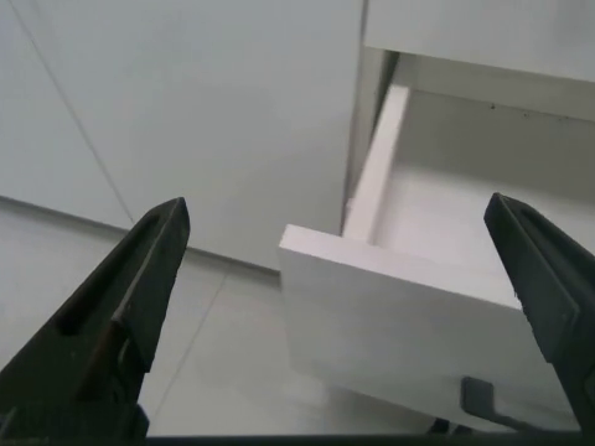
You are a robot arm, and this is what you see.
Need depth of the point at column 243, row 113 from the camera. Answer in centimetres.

44.4 centimetres

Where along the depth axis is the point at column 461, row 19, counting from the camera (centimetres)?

30.4 centimetres

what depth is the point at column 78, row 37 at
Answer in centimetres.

43.4 centimetres

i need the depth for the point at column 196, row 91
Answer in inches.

17.4 inches

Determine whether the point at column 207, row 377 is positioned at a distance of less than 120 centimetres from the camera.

Yes

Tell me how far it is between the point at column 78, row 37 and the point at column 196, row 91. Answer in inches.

5.2 inches

